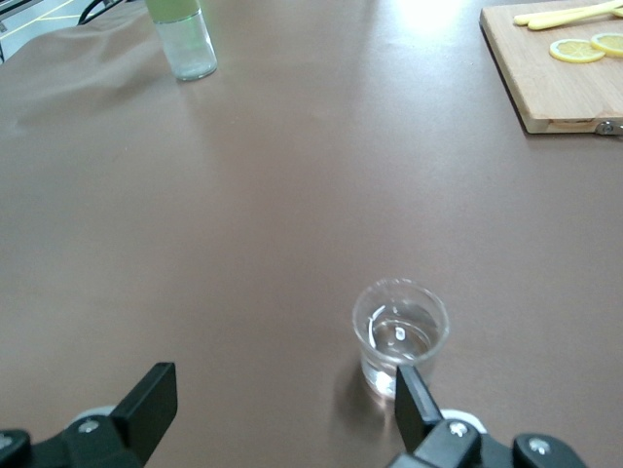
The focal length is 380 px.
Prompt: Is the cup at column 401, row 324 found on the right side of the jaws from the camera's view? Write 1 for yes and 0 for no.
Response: 1

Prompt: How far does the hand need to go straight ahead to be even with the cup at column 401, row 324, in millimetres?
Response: 74 mm

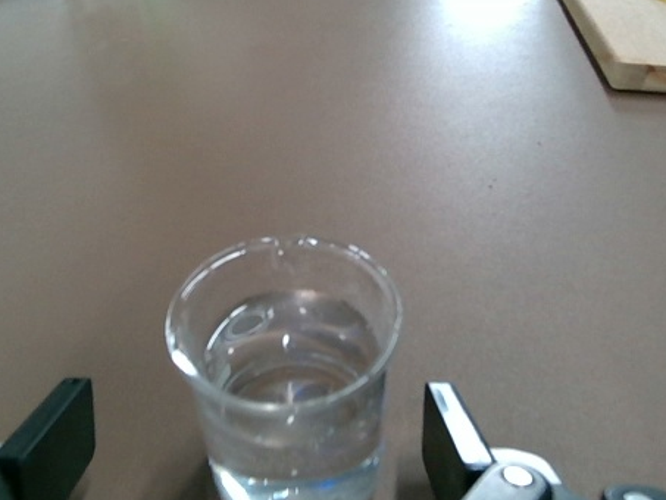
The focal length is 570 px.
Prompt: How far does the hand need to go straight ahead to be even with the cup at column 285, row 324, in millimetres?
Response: 6 mm

